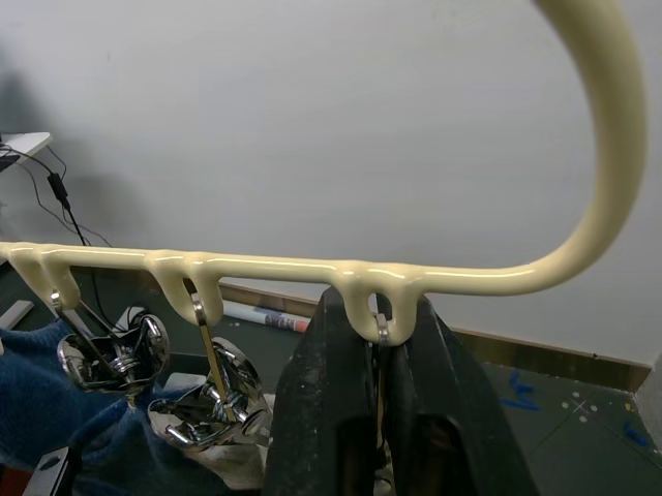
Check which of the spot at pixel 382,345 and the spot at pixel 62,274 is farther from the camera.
the spot at pixel 62,274

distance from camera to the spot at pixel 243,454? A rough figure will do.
~11 cm

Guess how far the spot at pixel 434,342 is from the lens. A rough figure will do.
~7 cm

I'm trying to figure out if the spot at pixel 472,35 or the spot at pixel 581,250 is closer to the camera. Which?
the spot at pixel 581,250

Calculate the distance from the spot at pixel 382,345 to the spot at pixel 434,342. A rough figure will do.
~1 cm

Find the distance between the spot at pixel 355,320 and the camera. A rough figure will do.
~7 cm

